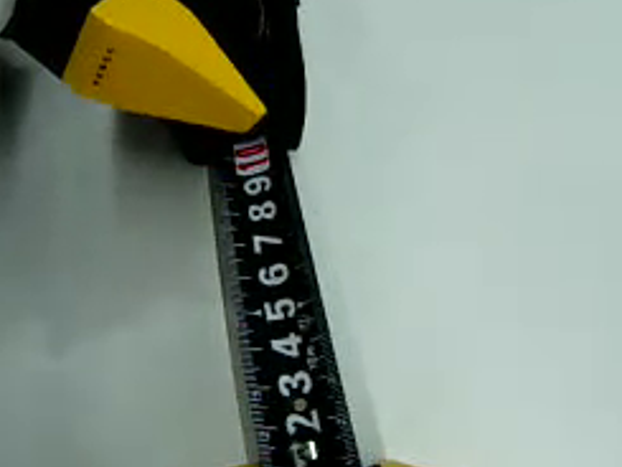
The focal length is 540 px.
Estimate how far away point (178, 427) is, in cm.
13.5
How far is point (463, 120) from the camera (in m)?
0.177
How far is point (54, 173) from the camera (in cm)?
17.8
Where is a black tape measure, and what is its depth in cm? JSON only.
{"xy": [290, 381], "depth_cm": 11.3}
